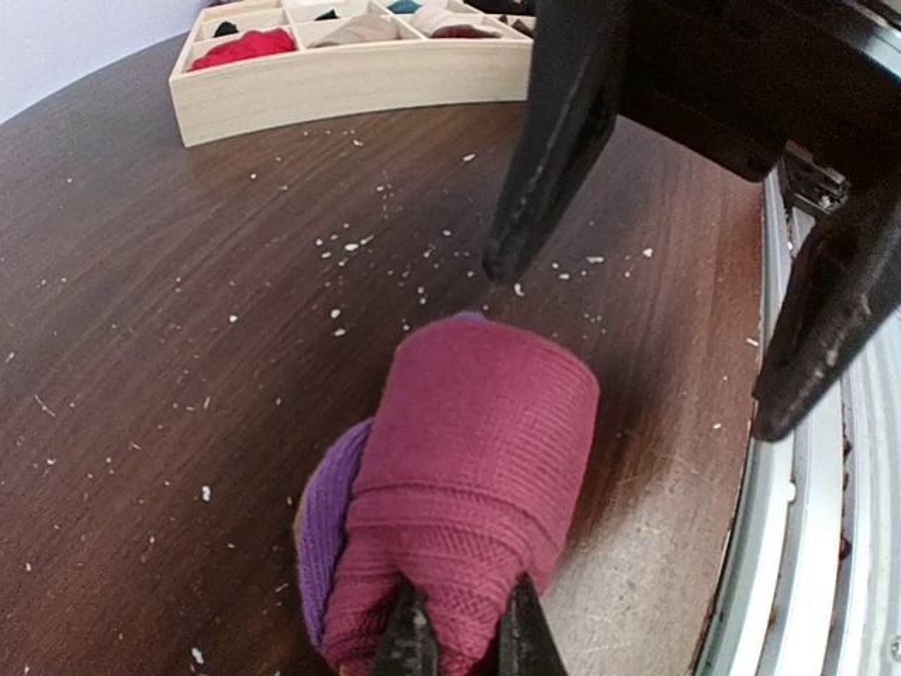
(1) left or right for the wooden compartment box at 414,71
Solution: It's left for the wooden compartment box at 414,71.
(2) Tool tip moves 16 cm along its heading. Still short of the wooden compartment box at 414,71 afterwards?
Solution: Yes
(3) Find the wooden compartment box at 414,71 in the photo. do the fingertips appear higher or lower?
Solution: In the photo, the fingertips appear lower than the wooden compartment box at 414,71.
